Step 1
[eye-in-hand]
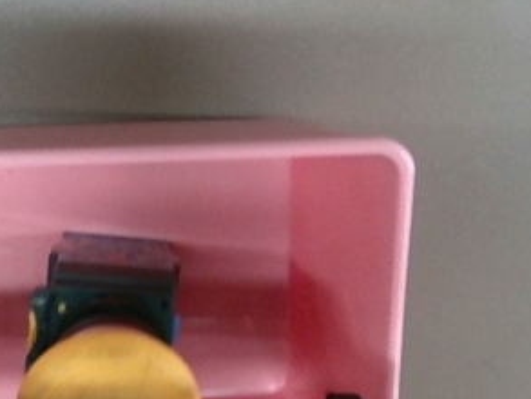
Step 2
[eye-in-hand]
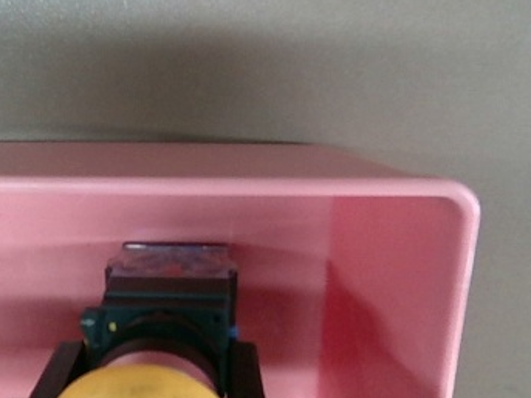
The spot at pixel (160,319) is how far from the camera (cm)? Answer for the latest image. 14.2 centimetres.
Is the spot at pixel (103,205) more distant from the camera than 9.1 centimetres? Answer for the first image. Yes.
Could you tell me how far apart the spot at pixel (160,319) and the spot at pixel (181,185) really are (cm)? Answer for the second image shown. 4.3 centimetres.
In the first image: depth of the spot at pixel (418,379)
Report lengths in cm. 25.4 centimetres.
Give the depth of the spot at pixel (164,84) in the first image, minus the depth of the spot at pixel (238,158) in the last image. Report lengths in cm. 5.8 centimetres.
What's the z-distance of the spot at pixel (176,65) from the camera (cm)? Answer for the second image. 17.3 centimetres.
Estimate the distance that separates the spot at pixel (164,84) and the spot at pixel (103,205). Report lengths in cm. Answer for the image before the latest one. 4.1 centimetres.
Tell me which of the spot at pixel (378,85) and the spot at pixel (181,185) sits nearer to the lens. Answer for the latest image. The spot at pixel (181,185).
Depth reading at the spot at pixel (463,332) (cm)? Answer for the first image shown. 25.3 centimetres.
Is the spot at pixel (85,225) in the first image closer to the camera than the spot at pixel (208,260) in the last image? No.
